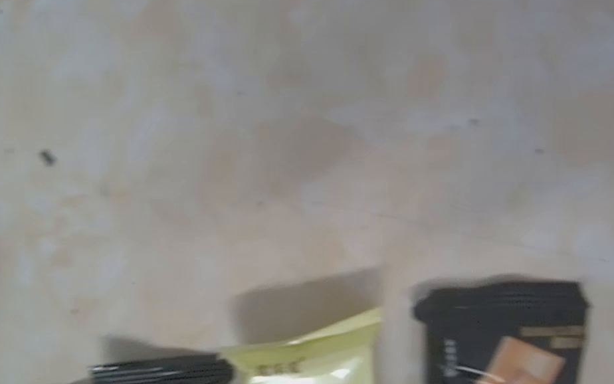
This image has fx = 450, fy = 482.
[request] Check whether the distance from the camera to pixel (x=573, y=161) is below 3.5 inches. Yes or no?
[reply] no
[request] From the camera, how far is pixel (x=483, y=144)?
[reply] Somewhere near 146 millimetres.
